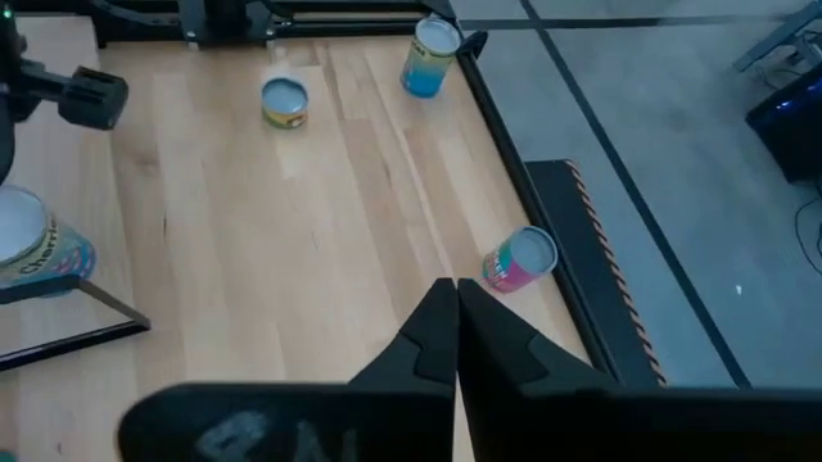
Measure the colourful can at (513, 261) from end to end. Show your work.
Physical size ~ 10.3 cm
Endpoints: (484, 278), (553, 240)
Apparent size = sqrt((553 - 484)**2 + (278 - 240)**2) = 79 px
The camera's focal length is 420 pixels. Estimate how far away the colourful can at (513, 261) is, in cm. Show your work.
Distance = focal length * physical size / apparent size = 420 * 10.3 / 79 = 54.8 cm
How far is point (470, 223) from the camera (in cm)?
59.9
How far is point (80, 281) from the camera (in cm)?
28.8
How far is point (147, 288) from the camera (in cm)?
45.5
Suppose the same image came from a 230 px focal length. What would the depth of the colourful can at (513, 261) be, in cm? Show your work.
Distance = focal length * physical size / apparent size = 230 * 10.3 / 79 = 30.0 cm
